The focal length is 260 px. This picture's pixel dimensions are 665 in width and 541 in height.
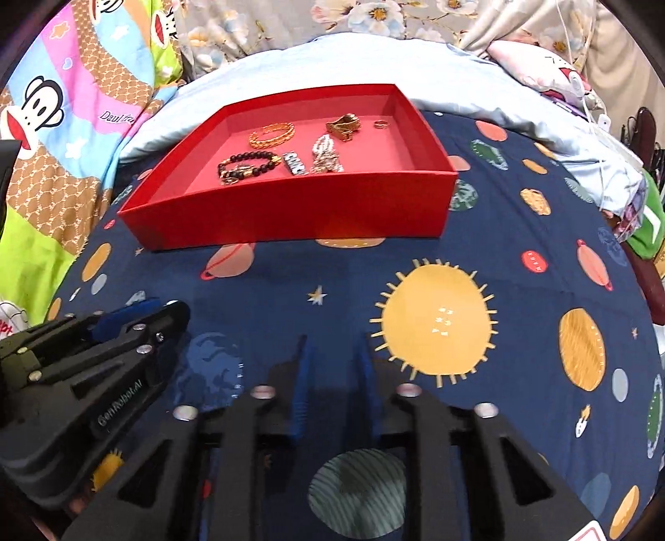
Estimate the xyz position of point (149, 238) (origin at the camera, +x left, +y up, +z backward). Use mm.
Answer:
(150, 34, -169)

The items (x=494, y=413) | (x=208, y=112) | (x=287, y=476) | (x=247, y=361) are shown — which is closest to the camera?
(x=494, y=413)

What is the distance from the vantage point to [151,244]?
176 mm

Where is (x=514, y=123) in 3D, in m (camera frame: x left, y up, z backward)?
(-0.267, 0.232, -0.257)

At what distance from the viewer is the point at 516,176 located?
199 millimetres

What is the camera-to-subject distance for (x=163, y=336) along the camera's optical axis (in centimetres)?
11.1

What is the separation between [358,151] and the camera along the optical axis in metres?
0.234

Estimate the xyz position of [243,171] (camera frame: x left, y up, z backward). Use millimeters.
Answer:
(89, 107, -226)

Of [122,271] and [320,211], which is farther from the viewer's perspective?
[122,271]

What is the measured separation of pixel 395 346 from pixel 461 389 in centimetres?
4.1

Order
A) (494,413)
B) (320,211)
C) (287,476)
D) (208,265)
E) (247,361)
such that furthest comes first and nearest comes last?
(208,265), (320,211), (247,361), (287,476), (494,413)

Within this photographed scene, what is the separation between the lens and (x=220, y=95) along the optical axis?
37.5cm

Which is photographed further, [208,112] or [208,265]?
[208,112]

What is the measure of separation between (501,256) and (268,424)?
16.5cm

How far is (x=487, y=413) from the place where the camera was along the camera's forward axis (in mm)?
60

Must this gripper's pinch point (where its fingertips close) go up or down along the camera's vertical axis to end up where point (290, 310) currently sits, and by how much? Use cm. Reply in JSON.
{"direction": "up", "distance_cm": 2.0}

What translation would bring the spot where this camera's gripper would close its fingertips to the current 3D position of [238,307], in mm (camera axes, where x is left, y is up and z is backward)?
(58, 20, -17)

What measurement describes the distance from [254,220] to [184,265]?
0.071m

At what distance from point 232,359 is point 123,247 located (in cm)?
19.6

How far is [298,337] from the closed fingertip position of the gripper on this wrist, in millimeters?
21

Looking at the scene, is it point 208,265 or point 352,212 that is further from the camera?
point 208,265

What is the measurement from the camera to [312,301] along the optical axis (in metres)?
0.143

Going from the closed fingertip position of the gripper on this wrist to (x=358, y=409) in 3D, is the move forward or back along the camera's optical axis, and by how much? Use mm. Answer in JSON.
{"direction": "back", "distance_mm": 21}

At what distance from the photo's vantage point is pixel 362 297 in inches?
5.55

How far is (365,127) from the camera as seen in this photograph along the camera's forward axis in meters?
0.268

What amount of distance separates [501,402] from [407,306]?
7.4 cm

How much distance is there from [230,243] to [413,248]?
12.6 cm
